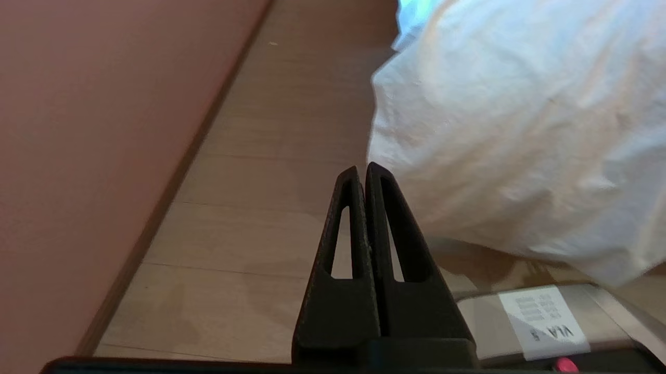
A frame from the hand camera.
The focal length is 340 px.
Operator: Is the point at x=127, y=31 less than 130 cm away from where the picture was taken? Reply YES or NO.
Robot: YES
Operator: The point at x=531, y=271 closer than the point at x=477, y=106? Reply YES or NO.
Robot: NO
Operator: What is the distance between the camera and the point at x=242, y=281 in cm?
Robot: The photo places the point at x=242, y=281 at a depth of 84.0 cm.
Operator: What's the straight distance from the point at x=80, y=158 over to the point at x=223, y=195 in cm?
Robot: The direct distance between the point at x=80, y=158 and the point at x=223, y=195 works out to 38.5 cm.
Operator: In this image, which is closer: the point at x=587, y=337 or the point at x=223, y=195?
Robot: Looking at the point at x=587, y=337 and the point at x=223, y=195, what sits nearer the lens is the point at x=587, y=337.
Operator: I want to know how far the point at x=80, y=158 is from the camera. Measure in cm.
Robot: From the viewpoint of this photo, the point at x=80, y=158 is 66.8 cm away.
